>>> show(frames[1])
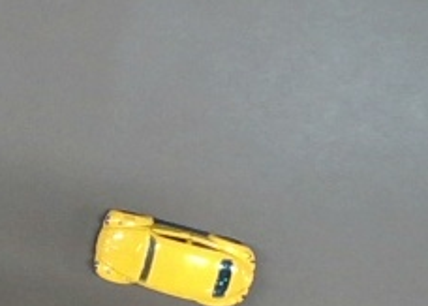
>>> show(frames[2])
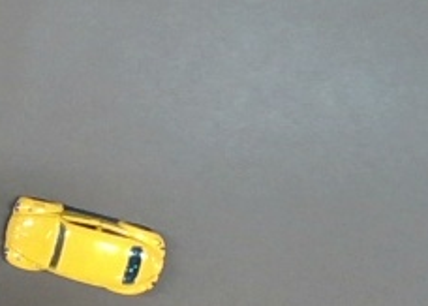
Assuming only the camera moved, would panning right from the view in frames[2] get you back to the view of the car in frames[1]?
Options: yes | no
no
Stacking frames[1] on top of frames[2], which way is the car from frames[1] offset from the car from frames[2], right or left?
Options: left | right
right
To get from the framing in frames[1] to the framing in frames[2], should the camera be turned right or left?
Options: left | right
right
